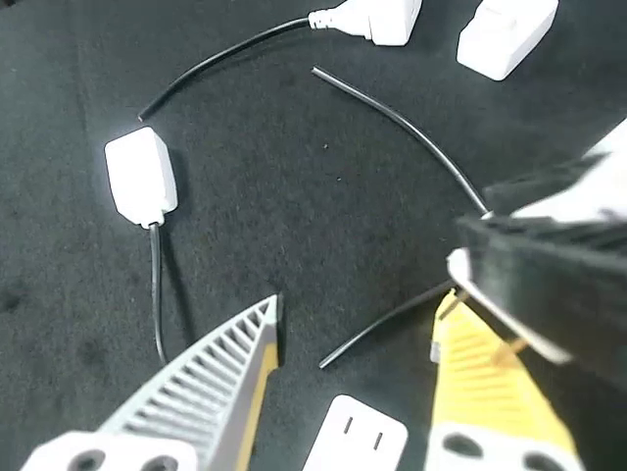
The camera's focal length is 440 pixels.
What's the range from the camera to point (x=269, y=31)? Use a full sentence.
From the viewpoint of this photo, point (x=269, y=31) is 292 mm away.
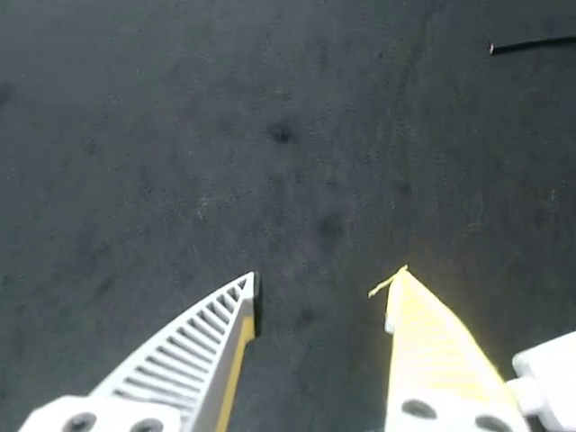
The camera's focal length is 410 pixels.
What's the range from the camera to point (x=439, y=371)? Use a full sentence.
From the viewpoint of this photo, point (x=439, y=371) is 85 mm away.
